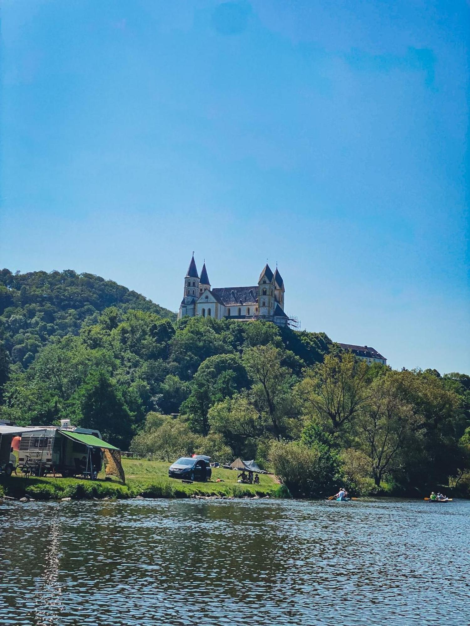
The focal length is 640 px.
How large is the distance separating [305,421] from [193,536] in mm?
49199

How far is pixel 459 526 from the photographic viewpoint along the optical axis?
1599 inches

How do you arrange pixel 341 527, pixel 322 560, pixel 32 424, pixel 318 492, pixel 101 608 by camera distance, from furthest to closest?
pixel 32 424 > pixel 318 492 > pixel 341 527 > pixel 322 560 > pixel 101 608

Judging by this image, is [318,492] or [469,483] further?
[469,483]

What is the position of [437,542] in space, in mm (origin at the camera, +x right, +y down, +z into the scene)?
(10066, 11423, 32000)

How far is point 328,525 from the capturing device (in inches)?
1421

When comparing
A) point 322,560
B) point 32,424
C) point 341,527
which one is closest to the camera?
point 322,560

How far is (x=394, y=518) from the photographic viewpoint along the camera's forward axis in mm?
43250

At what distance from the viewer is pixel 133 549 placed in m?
23.2

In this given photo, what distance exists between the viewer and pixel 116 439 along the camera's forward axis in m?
78.8

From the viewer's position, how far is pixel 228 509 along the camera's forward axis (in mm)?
41156

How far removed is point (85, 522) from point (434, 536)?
60.9 feet

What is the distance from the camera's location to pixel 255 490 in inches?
2234

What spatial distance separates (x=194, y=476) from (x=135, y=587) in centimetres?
3758

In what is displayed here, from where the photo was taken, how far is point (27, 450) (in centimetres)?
4353

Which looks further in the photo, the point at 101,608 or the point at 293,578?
the point at 293,578

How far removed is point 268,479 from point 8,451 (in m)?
33.3

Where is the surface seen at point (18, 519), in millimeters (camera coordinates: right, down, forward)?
(-9508, 9080, 28297)

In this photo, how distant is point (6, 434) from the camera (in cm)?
3847

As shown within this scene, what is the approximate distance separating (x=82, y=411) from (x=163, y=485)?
107ft

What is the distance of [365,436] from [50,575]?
2365 inches

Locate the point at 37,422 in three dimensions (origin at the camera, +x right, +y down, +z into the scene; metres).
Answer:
(-22.95, 12.68, 74.69)
